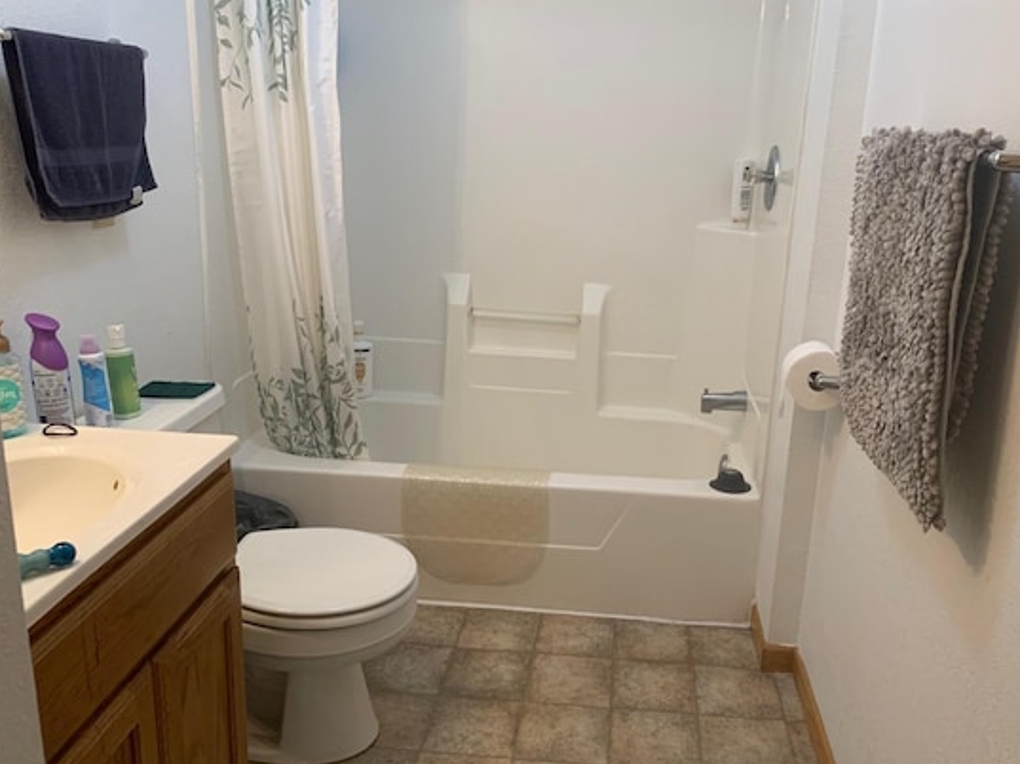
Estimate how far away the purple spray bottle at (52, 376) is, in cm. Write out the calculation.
Endpoints: (42, 313), (57, 425)
Real size ~ 20.4 cm
Size in pixels = sqrt((57 - 42)**2 + (425 - 313)**2) = 113 px
Focal length ~ 910 px
Distance from the camera = focal length * real size / size in pixels = 910 * 20.4 / 113 = 164.3 cm
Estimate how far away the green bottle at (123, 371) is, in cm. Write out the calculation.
Endpoints: (115, 324), (129, 419)
Real size ~ 19.4 cm
Size in pixels = sqrt((129 - 115)**2 + (419 - 324)**2) = 96 px
Distance from the camera = focal length * real size / size in pixels = 910 * 19.4 / 96 = 183.9 cm
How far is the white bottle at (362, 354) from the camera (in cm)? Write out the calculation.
Endpoints: (362, 321), (362, 399)
Real size ~ 25.2 cm
Size in pixels = 399 - 321 = 78 px
Distance from the camera = focal length * real size / size in pixels = 910 * 25.2 / 78 = 294.0 cm
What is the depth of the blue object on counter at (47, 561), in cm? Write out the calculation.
Endpoints: (19, 569), (76, 551)
Real size ~ 7.1 cm
Size in pixels = sqrt((76 - 19)**2 + (569 - 551)**2) = 60 px
Distance from the camera = focal length * real size / size in pixels = 910 * 7.1 / 60 = 107.7 cm
